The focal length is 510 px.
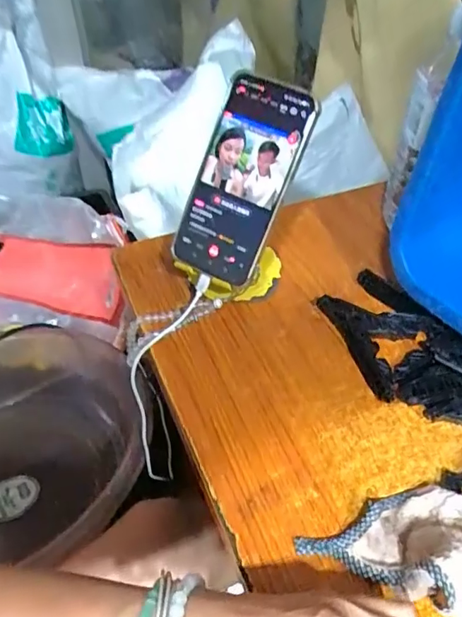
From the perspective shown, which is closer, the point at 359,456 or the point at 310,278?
the point at 359,456

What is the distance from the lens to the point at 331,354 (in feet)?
1.42

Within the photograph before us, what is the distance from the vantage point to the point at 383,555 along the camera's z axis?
0.31 m

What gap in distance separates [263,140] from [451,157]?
152 mm

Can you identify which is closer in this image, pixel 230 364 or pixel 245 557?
pixel 245 557

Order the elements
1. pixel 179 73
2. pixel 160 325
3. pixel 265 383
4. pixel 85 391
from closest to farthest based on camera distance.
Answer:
1. pixel 265 383
2. pixel 160 325
3. pixel 85 391
4. pixel 179 73

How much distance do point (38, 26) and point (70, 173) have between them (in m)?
0.31

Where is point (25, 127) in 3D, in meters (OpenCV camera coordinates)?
(-0.421, -0.371, 1.080)

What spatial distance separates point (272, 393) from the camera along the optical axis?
401mm

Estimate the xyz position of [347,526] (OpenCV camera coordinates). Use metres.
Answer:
(0.077, 0.144, 0.326)

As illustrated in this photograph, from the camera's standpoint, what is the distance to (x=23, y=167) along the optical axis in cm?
106.3

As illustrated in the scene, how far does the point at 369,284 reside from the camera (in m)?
0.49

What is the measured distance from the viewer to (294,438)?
37.5cm

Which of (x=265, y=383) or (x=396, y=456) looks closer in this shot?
(x=396, y=456)

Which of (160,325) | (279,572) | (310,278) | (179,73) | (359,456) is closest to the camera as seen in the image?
(279,572)

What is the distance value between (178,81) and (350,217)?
2.270 feet

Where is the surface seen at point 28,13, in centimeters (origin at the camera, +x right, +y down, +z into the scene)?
(-41.6, -60.7, 109.5)

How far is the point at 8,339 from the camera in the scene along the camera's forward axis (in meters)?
0.71

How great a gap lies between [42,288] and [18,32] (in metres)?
0.54

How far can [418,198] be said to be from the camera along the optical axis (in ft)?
1.31

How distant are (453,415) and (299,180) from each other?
497 millimetres

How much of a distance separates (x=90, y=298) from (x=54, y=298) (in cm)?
7.2

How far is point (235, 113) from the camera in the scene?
17.01 inches
